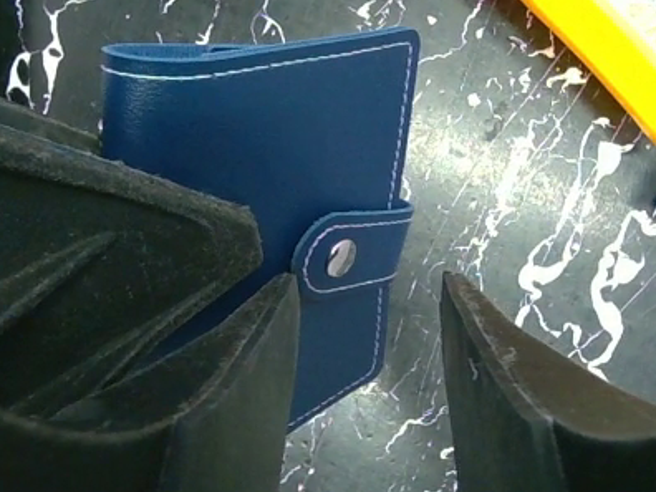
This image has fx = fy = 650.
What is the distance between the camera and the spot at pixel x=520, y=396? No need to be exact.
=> The spot at pixel x=520, y=396 sits 8 cm from the camera.
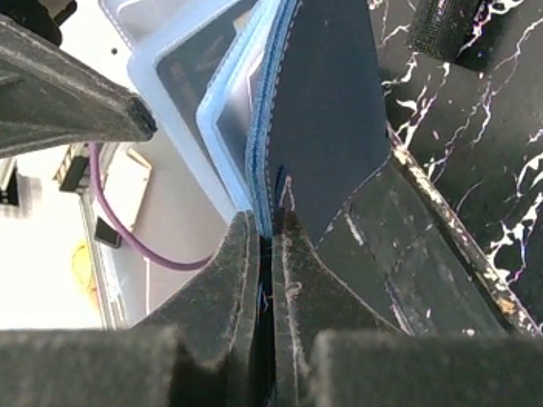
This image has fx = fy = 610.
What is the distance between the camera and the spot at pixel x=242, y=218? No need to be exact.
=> The spot at pixel x=242, y=218 sits 14 cm from the camera.
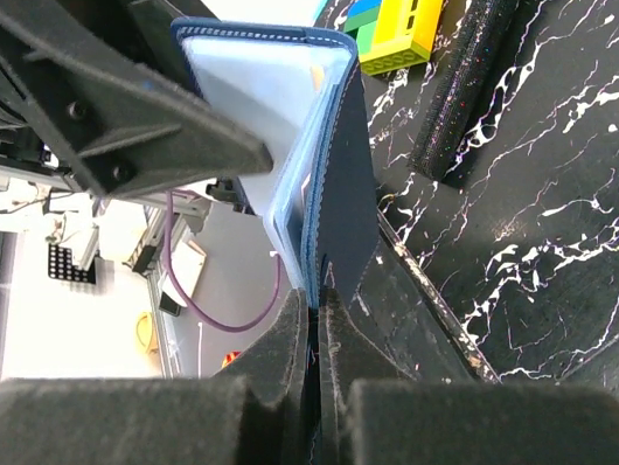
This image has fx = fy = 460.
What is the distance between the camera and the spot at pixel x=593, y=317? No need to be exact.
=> The spot at pixel x=593, y=317 sits 32 cm from the camera.
